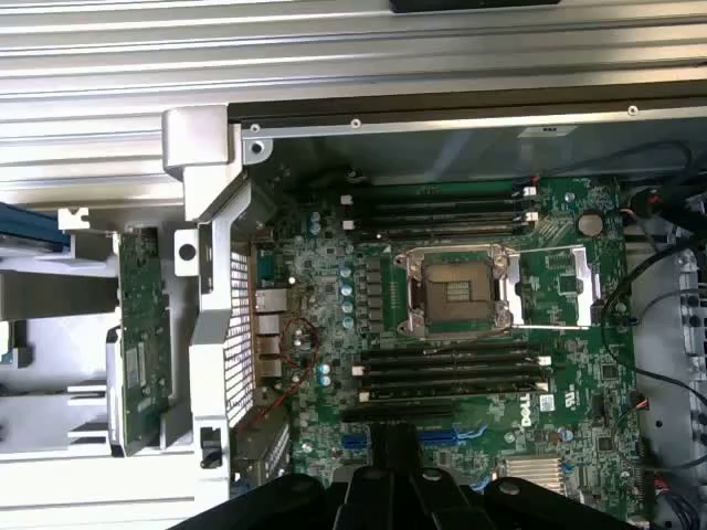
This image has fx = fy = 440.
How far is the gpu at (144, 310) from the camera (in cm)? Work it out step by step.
True span ≈ 16.3 cm
Opposite edges: (143, 229), (147, 445)
Apparent span = √((147 − 143)² + (445 − 229)²) = 216 px
Depth = focal length × true span / apparent span = 440 × 16.3 / 216 = 33.2 cm
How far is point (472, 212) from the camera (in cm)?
36.0
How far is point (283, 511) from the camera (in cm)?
8.9
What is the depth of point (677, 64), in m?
0.385
